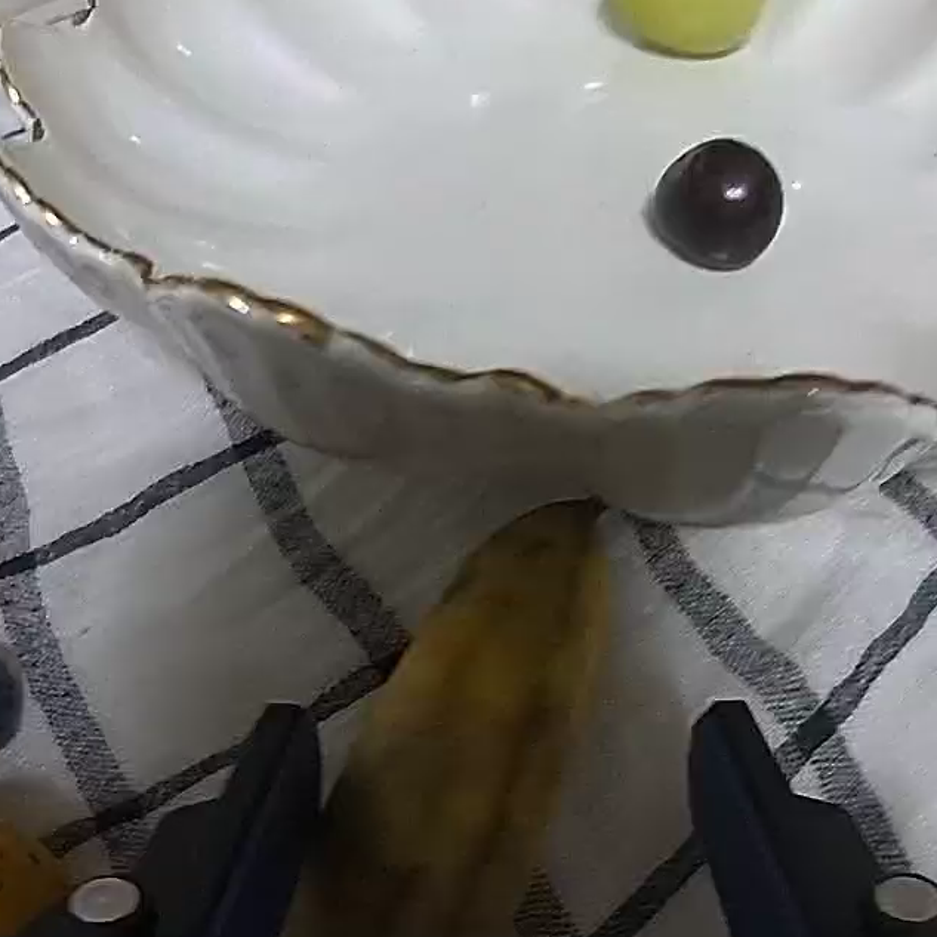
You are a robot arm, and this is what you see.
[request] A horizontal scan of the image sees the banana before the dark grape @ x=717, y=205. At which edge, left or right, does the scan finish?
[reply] right
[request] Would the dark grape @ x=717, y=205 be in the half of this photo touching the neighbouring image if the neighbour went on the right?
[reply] yes
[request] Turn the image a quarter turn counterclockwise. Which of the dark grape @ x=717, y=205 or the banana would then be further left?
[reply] the dark grape
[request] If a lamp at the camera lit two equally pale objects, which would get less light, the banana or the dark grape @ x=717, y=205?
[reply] the dark grape
